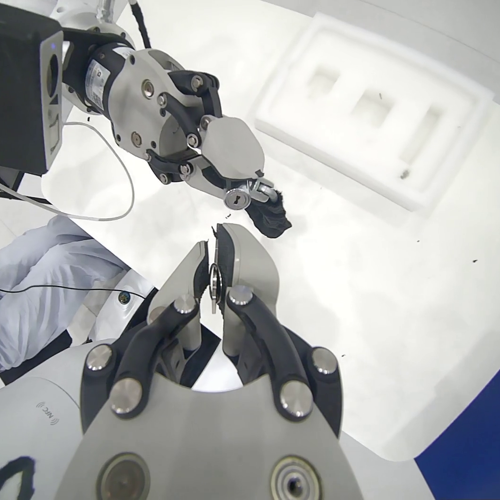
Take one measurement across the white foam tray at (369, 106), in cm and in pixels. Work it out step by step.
Actual size ~ 21.7 cm
Opposite edges: (340, 171), (405, 47)
Size in the image = sqrt((405 - 340)**2 + (171 - 47)**2) = 140 px
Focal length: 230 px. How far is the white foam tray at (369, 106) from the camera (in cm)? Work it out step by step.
Depth = focal length * actual size / size in the image = 230 * 21.7 / 140 = 35.6 cm
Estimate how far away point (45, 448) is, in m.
0.249
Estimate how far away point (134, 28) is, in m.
0.467
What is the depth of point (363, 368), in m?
0.380
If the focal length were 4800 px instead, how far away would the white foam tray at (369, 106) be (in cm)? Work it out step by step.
Depth = focal length * actual size / size in the image = 4800 * 21.7 / 140 = 744.0 cm
